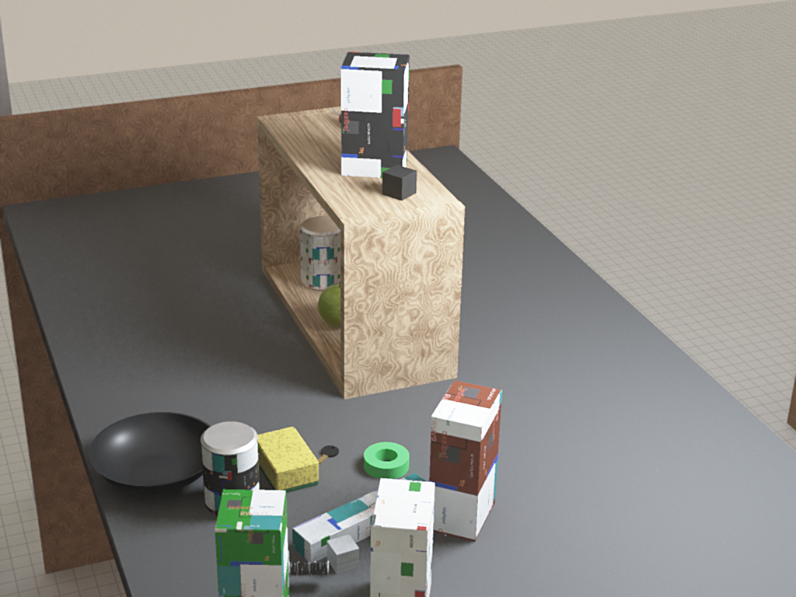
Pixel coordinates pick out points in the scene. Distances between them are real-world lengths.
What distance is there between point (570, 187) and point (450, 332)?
304.1cm

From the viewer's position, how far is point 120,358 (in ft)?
7.13

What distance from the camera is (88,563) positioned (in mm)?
3131

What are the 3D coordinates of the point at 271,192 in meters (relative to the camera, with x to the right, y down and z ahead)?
(-0.217, -0.182, 2.360)

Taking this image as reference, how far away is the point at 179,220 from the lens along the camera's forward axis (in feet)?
8.61

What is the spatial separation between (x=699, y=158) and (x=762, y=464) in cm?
351.3

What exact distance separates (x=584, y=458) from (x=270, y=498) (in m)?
0.59

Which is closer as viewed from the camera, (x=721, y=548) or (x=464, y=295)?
(x=721, y=548)

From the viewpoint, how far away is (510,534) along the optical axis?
180.1 cm

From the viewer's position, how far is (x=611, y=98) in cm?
589.3

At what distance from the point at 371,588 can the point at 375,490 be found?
235mm

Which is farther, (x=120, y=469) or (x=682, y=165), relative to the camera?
(x=682, y=165)

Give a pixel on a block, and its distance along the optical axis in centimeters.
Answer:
[399, 183], 200.4 centimeters

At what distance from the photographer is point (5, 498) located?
10.974 feet

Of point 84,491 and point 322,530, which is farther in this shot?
point 84,491

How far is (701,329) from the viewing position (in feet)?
13.59

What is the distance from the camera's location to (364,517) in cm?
177.5

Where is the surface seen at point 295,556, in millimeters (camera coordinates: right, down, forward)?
(-132, 329, 1755)
